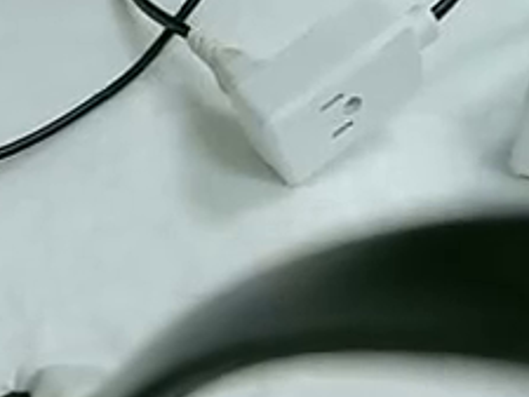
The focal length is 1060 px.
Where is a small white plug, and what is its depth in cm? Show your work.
Position in the image: (306, 102)
Opposite edges: (236, 114), (392, 12)
Apparent span = √((392 − 236)² + (114 − 12)²) = 186 px
Physical span ≈ 4.7 cm
Depth = focal length × physical span / apparent span = 1060 × 4.7 / 186 = 26.8 cm
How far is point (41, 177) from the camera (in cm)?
30.8
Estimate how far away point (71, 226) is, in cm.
29.4
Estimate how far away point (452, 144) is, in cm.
29.5
